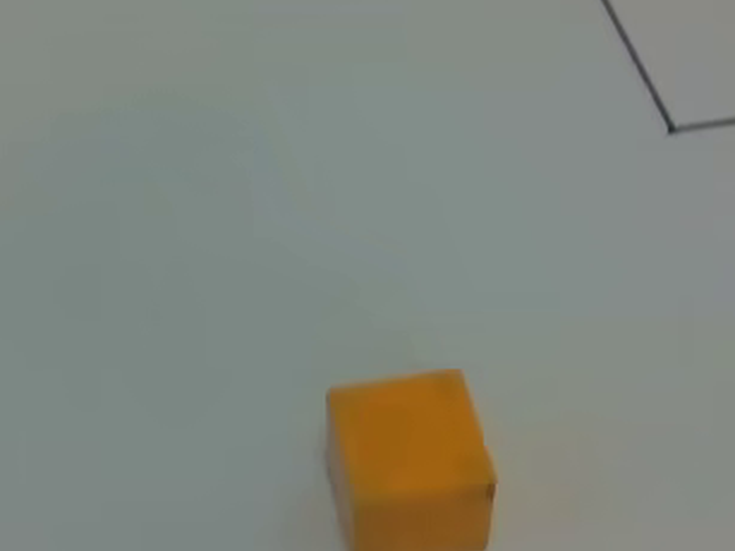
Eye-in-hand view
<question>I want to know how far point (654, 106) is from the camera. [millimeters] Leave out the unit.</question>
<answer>573</answer>
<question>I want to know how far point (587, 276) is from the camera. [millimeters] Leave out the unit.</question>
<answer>511</answer>
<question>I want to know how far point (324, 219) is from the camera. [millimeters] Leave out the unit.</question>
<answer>530</answer>
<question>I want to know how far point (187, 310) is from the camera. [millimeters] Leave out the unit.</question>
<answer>499</answer>
